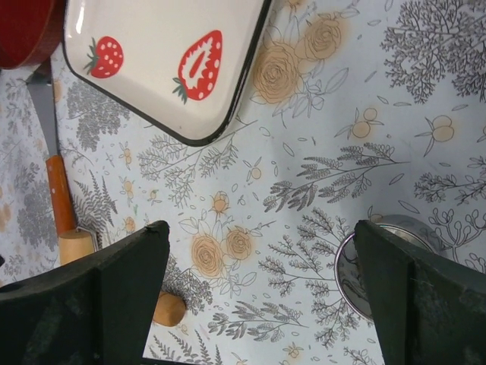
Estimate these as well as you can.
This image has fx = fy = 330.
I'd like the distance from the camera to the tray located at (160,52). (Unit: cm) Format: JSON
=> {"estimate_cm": 30.0}
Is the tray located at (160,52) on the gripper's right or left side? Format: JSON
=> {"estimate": "left"}
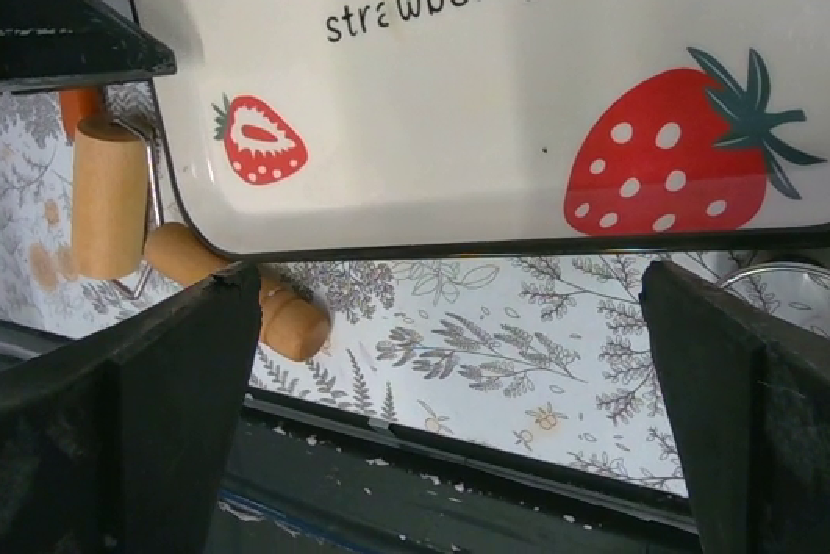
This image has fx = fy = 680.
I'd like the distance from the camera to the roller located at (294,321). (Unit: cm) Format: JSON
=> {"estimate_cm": 33.5}
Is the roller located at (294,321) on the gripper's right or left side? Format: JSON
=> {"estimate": "left"}
